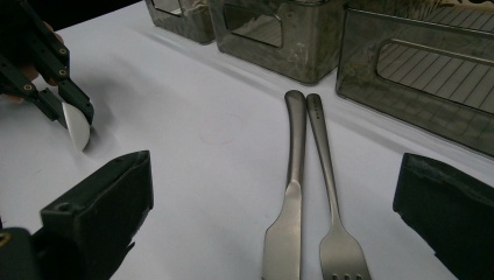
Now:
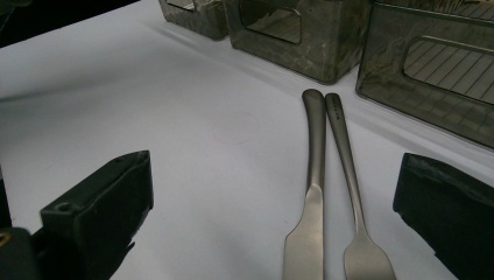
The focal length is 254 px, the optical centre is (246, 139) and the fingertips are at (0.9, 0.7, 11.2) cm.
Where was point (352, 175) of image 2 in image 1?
[329, 171]
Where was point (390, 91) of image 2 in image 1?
[367, 91]
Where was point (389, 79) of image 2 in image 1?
[365, 80]
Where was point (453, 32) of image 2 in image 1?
[417, 36]
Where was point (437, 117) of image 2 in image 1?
[410, 115]
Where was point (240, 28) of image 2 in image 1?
[226, 32]
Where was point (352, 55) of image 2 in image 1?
[332, 57]
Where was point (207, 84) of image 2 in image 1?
[195, 87]
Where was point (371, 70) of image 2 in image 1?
[348, 72]
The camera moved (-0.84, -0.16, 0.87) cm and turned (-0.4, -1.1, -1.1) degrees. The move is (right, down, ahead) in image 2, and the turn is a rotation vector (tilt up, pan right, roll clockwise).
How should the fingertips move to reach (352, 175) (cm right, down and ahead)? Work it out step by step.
In image 1: (329, 171)
Lens distortion: small
Corrected for the turn = (329, 171) rotated by (0.4, 1.1, 1.1) degrees = (334, 171)
Shift in x = 334 - 352 = -18 px
Pixels from centre = 334 - 246 = 88 px
Depth = (focal length × move right - pixels from centre × move ahead) / shift = (254 × (-0.84) - 88 × 0.87) / (-18) = (-213.36 - 76.56) / (-18) = -289.92 / (-18) = 16.1 cm
Right of the camera = (x - centre x) × depth / focal length = (352 - 246) × 16.1 / 254 = 6.7 cm
Down from the camera = (y - centre y) × depth / focal length = (175 - 139) × 16.1 / 254 = 2.3 cm
From the fingertips = (right, down, depth) - fingertips = (6.7, 2.3, 16.1) - (0.9, 0.7, 11.2) = (5.8, 1.6, 4.9) cm
Between the fingers? no
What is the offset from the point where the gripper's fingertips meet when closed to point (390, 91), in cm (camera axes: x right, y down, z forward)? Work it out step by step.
In image 1: (367, 91)
Lens distortion: small
Corrected for the turn = (367, 91) rotated by (0.4, 1.1, 1.1) degrees = (374, 91)
Shift in x = 374 - 390 = -16 px
Pixels from centre = 374 - 246 = 128 px
Depth = (focal length × move right - pixels from centre × move ahead) / shift = (254 × (-0.84) - 128 × 0.87) / (-16) = (-213.36 - 111.36) / (-16) = -324.72 / (-16) = 20.3 cm
Right of the camera ≈ 11.7 cm
Down from the camera ≈ -3.9 cm
From the fingertips = (right, down, depth) - fingertips = (11.7, -3.9, 20.3) - (0.9, 0.7, 11.2) = (10.8, -4.6, 9.1) cm
Between the fingers? no
